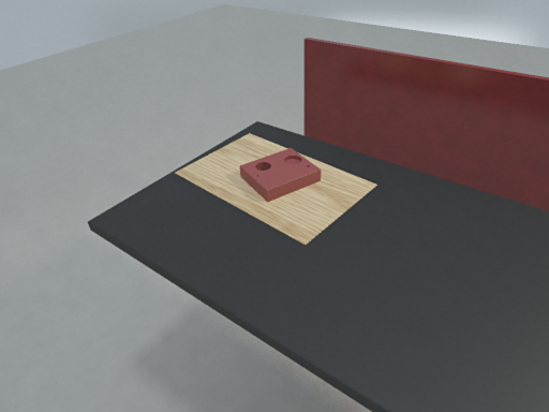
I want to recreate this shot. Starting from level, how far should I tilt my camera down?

Roughly 37 degrees.

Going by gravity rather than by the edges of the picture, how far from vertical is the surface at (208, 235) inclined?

Roughly 90 degrees.

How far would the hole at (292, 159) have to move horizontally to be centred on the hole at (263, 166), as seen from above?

Roughly 8.0 cm.

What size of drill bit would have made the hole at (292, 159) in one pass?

Roughly 4.6 cm.

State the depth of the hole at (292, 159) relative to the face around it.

Roughly 1.1 cm.

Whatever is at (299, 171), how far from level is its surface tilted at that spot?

Roughly 2 degrees.

